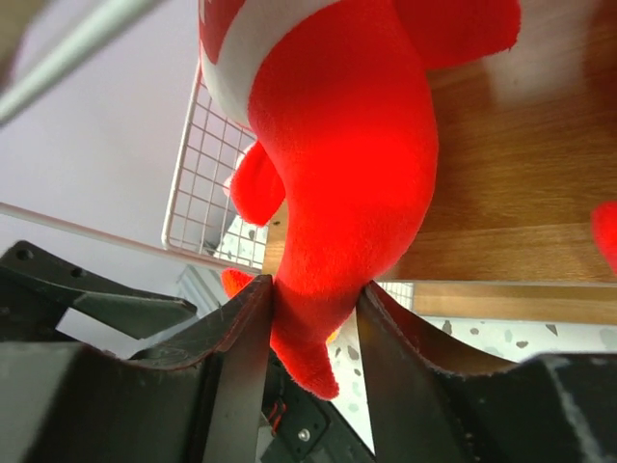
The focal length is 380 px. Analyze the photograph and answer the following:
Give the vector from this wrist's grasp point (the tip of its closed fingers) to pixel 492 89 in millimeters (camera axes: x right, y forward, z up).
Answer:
(81, 21, 85)

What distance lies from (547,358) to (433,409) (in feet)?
0.09

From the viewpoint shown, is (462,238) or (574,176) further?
(462,238)

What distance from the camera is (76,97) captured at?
450mm

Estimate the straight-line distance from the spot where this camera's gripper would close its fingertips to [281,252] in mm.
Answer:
81

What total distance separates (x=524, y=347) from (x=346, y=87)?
34.5 centimetres

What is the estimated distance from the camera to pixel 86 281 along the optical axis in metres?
0.24

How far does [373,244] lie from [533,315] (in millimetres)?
305

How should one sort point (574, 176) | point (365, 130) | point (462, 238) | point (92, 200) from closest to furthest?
point (365, 130) → point (574, 176) → point (462, 238) → point (92, 200)

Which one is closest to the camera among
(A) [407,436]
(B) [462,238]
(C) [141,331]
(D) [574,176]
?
(A) [407,436]

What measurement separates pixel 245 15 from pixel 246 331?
0.08 meters

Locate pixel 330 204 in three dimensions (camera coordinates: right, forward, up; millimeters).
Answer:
(4, 111, 9)

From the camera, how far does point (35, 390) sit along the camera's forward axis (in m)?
0.03

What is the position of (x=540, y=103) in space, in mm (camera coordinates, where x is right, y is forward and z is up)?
(93, 155, 55)

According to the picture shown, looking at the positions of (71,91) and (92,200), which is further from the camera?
(92,200)

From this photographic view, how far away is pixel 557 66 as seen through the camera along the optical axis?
0.508 feet

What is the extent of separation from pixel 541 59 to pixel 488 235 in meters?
0.08

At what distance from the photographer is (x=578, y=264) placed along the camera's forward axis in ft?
0.43

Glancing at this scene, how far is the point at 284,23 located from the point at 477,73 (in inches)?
4.61

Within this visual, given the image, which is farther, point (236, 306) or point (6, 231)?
point (6, 231)

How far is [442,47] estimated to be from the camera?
11.0cm

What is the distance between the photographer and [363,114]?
0.10 metres

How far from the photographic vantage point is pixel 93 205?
1.741 ft

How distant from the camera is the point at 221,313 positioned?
0.10 metres

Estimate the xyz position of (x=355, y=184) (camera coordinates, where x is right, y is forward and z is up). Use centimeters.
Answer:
(1.1, 10.8, 1.5)

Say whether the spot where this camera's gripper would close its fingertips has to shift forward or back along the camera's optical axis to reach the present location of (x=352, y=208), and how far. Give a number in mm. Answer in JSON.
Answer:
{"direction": "back", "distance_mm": 39}

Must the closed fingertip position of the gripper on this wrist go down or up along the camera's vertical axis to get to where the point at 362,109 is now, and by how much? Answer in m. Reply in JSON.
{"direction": "up", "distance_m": 0.052}
